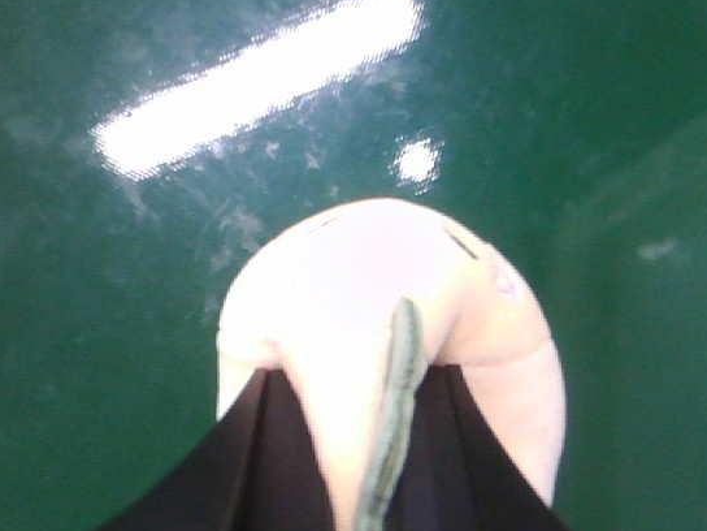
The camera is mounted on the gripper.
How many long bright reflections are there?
There is one long bright reflection.
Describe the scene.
A pale, rounded object with a greenish-grey strip along it sits in front of dark gripper fingers. Behind it is a glossy dark green surface with bright light reflections. The view is somewhat blurry.
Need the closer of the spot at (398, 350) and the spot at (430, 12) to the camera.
spot at (398, 350)
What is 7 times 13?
It's 91.
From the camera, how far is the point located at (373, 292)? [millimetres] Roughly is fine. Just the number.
110
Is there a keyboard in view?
No, there is no keyboard in view.
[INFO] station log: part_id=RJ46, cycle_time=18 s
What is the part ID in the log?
The part ID is RJ46.
